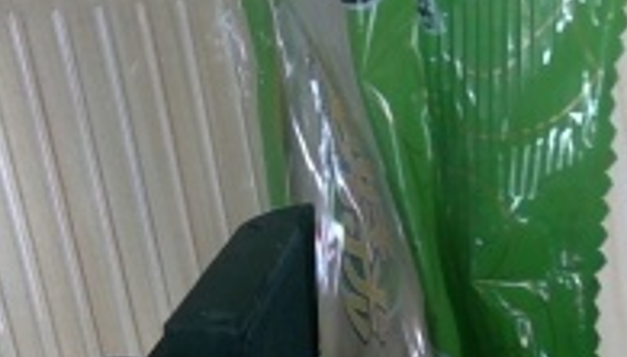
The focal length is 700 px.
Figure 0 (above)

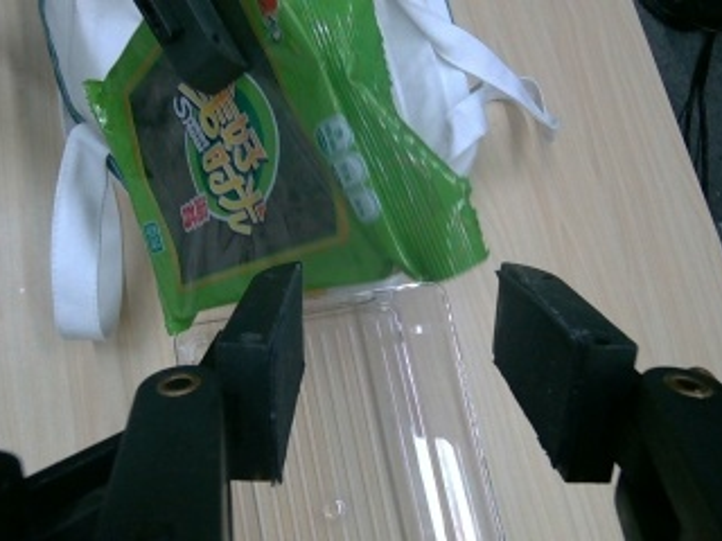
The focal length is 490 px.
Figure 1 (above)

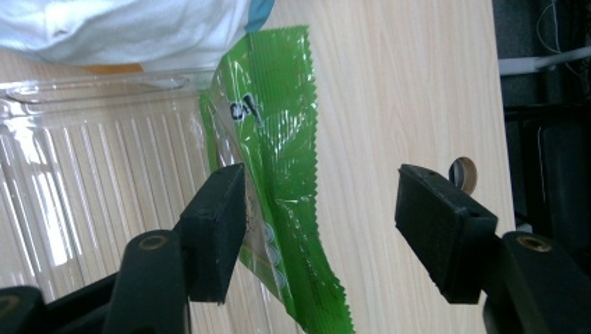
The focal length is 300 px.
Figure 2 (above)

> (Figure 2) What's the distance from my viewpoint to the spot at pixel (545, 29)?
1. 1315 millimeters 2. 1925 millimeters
1
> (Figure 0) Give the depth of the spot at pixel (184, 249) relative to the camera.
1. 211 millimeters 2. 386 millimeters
1
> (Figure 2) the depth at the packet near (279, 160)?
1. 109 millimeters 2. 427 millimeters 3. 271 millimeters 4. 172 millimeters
1
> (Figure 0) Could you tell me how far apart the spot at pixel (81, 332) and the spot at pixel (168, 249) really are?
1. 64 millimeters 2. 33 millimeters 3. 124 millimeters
2
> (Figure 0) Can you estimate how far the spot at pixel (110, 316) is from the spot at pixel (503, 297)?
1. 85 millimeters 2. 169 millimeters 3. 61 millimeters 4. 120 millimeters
2
